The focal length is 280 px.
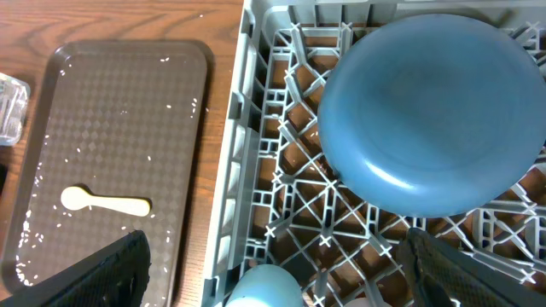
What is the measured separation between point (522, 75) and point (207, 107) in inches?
13.62

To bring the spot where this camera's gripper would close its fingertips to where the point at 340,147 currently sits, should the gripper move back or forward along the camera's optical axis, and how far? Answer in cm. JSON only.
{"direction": "forward", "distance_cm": 16.1}

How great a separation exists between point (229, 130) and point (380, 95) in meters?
0.148

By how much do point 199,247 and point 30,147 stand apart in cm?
34.3

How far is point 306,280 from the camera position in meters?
0.328

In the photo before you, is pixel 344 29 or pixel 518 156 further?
pixel 344 29

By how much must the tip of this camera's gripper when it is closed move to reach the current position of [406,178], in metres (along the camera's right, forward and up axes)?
(0.114, 0.135, 0.013)

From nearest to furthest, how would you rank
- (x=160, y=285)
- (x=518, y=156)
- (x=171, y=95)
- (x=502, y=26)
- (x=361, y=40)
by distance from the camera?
(x=518, y=156) < (x=361, y=40) < (x=502, y=26) < (x=160, y=285) < (x=171, y=95)

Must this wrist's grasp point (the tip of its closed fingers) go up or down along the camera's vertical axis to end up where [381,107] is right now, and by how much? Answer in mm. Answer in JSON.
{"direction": "up", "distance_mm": 74}

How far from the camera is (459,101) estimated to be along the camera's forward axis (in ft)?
0.741

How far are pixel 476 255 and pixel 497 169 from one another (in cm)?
12.4

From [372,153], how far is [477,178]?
0.270 ft

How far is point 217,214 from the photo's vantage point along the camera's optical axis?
0.895ft

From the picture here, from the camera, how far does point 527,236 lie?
0.284 meters

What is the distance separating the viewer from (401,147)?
0.233 m

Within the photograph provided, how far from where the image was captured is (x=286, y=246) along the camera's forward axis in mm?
340

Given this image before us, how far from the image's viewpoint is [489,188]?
0.223 m

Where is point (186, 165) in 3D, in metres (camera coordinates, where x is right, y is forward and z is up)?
(-0.119, 0.393, -0.018)

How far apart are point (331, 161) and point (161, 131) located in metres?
0.262

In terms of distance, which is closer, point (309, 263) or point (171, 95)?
point (309, 263)

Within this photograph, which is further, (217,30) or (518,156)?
(217,30)

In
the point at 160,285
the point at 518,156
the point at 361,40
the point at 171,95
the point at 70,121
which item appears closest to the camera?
the point at 518,156

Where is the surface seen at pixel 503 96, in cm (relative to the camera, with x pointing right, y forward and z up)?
(18.6, 21.8, 4.4)

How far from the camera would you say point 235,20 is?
1.358ft

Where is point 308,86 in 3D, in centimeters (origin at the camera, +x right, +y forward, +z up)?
(5.0, 36.7, 8.7)

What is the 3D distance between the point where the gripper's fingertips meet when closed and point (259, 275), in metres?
0.205

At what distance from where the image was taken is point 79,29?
48.0 cm
